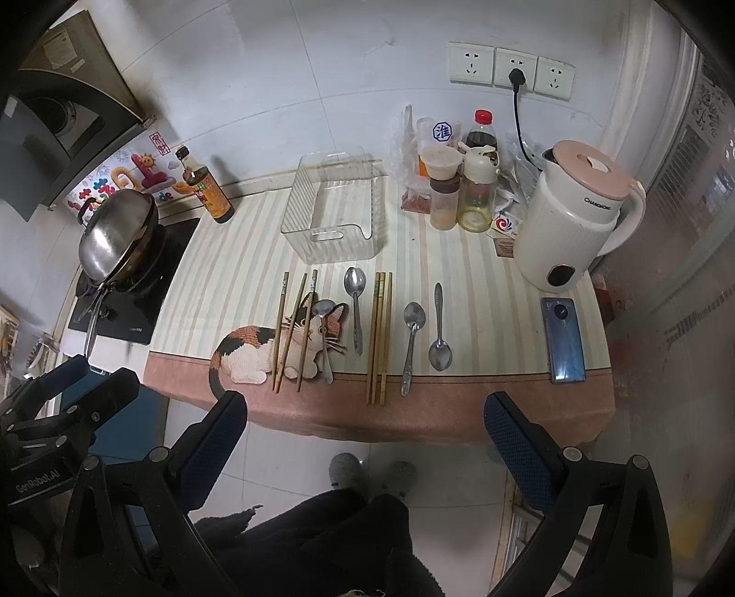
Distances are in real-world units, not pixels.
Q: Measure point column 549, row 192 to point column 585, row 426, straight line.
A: About 39.7 cm.
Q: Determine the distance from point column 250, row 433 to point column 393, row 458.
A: 68.7 cm
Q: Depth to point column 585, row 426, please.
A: Depth: 36.0 cm.
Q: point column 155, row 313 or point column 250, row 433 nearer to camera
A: The closer one is point column 155, row 313.
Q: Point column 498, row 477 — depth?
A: 95.0 cm, roughly.
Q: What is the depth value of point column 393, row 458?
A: Estimated at 105.8 cm.
